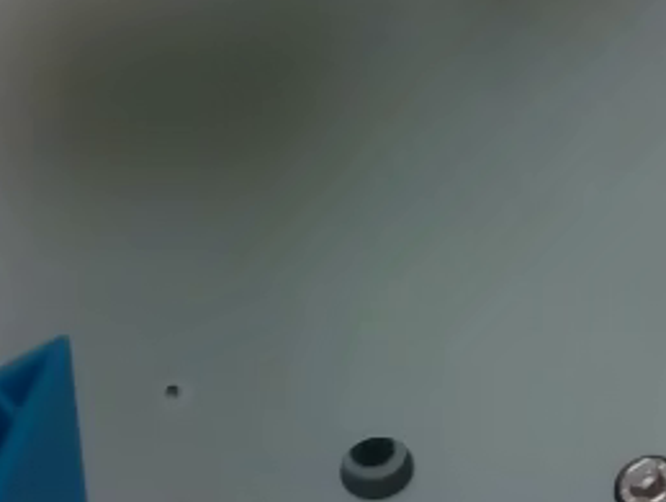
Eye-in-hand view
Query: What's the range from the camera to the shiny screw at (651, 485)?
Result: It's 0.415 metres away.
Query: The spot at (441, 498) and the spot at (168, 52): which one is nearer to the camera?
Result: Pretty sure it's the spot at (168, 52).
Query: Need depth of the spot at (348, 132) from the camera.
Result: It's 0.358 metres away.
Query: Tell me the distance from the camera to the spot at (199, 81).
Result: Roughly 0.349 metres.
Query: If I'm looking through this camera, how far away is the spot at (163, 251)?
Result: Roughly 0.368 metres.
